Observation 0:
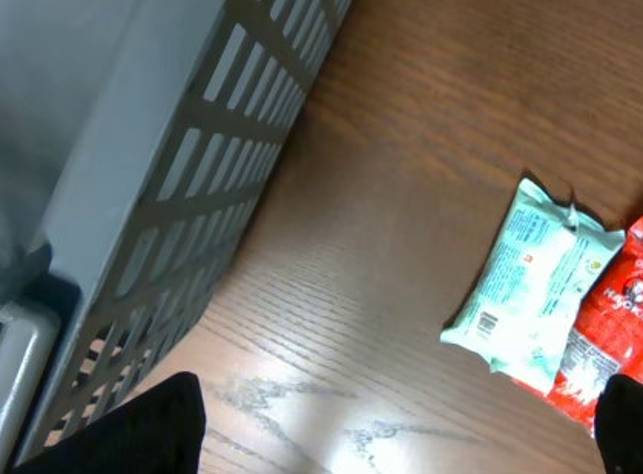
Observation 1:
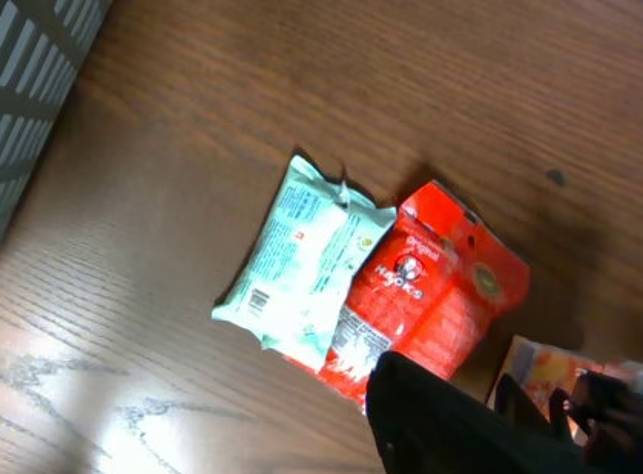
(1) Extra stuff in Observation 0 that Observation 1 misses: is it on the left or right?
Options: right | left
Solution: left
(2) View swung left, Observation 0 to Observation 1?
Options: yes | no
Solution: no
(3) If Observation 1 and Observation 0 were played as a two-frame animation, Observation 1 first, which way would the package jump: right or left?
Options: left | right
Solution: right
